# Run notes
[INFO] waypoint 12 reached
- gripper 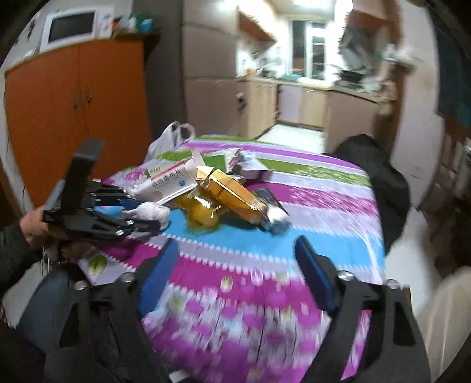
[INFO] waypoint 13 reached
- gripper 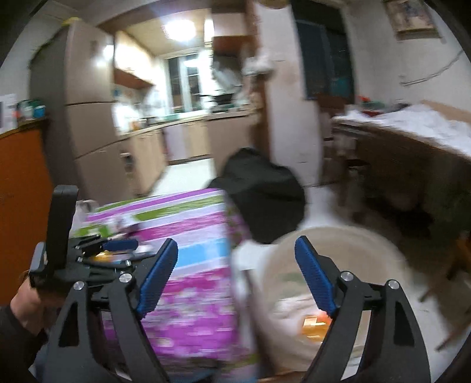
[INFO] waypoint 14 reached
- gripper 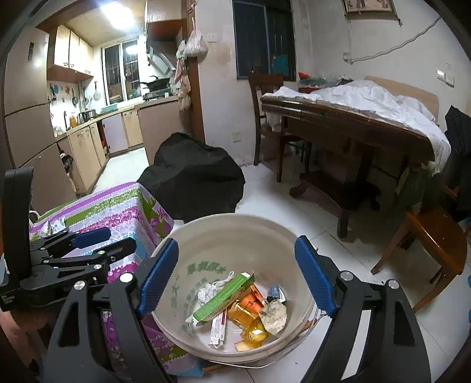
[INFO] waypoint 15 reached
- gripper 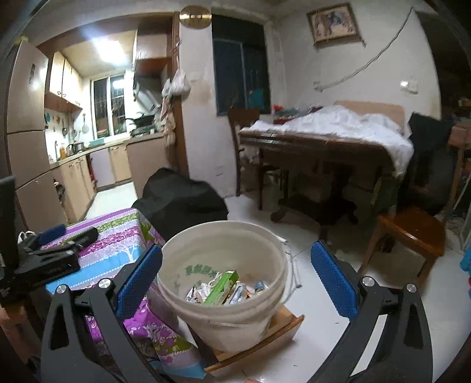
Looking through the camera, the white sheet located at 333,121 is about 93 cm away.
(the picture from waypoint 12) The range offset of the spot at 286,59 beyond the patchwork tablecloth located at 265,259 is 238 cm.
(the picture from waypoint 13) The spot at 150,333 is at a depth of 20 cm.
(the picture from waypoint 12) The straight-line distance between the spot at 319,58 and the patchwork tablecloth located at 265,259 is 375 cm.
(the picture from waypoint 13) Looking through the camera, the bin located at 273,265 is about 31 cm away.
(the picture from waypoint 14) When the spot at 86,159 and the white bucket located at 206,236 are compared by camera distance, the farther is the spot at 86,159.
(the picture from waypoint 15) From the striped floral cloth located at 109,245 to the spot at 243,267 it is 40 cm.
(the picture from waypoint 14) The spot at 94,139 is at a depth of 186 cm.
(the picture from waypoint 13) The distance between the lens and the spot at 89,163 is 86 cm.
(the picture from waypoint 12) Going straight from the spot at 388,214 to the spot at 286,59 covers 319 cm.
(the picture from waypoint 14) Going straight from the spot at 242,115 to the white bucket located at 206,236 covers 149 cm.
